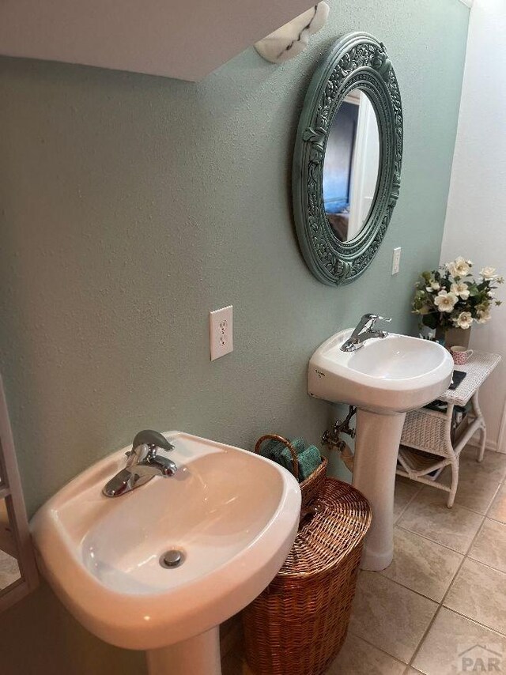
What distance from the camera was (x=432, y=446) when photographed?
2096mm

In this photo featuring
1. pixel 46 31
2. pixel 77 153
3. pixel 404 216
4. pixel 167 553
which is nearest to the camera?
pixel 46 31

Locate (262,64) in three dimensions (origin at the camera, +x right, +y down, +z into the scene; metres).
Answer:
(0.02, -0.66, 1.20)

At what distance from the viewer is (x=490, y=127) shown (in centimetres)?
229

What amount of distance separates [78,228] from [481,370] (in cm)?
193

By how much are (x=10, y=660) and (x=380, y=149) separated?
5.86 ft

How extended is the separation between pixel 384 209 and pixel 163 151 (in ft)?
3.55

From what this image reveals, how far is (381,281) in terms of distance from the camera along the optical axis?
2.04 m

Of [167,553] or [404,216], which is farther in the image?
[404,216]

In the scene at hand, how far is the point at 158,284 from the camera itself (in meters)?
1.06

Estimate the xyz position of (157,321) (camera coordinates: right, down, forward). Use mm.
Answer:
(-206, -35, 1076)

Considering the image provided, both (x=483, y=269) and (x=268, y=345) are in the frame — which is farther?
(x=483, y=269)

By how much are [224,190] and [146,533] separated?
782 mm

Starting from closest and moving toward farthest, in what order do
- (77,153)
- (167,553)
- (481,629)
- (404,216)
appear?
(77,153), (167,553), (481,629), (404,216)

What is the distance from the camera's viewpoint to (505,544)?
1.96 meters

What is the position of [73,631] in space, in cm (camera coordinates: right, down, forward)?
(-38, 62, 104)

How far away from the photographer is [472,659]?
1495 mm

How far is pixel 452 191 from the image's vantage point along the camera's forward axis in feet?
8.04

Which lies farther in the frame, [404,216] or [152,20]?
[404,216]

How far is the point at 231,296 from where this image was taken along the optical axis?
4.17 feet

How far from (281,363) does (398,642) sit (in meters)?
0.95

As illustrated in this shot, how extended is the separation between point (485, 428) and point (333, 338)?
1.23 m

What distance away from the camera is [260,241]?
4.34ft
